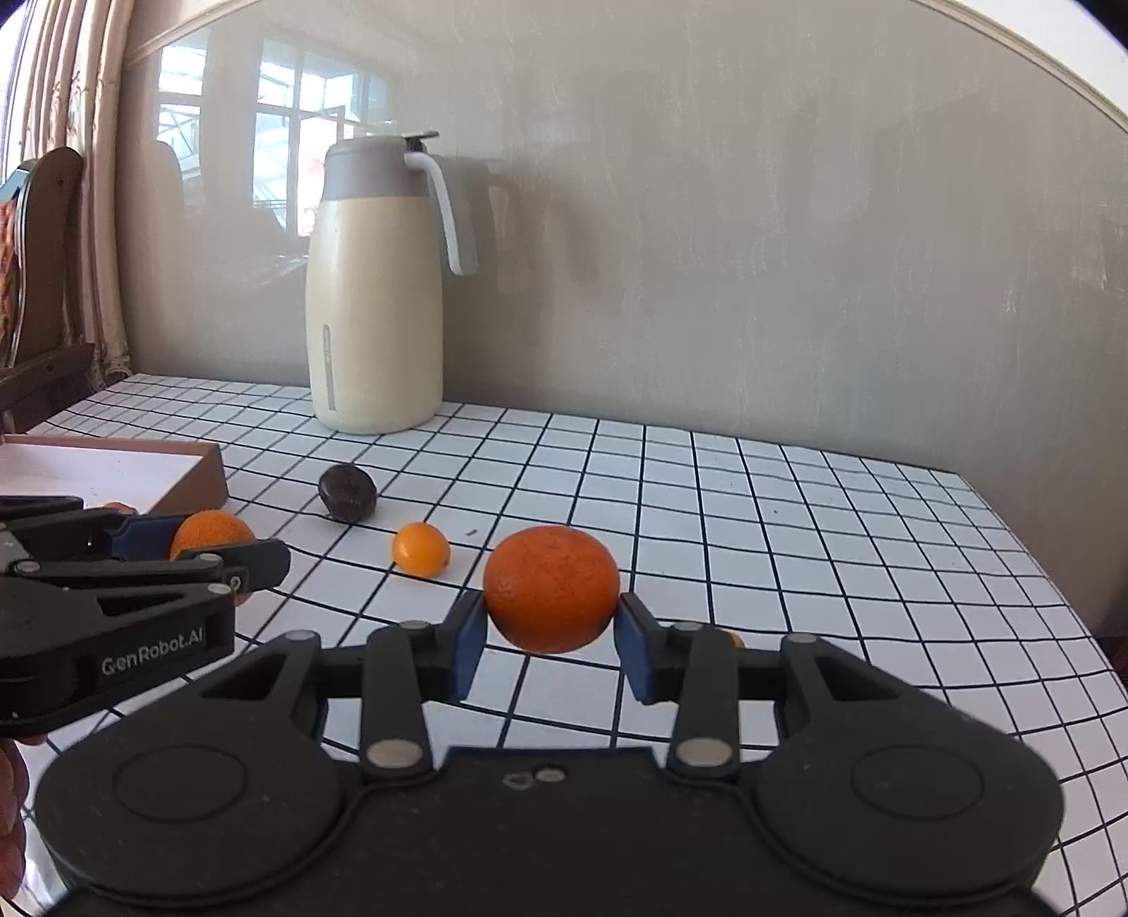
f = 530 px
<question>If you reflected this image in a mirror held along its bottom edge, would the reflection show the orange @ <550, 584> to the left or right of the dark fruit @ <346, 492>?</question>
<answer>right</answer>
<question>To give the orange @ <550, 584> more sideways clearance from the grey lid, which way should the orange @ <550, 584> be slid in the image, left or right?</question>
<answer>right</answer>
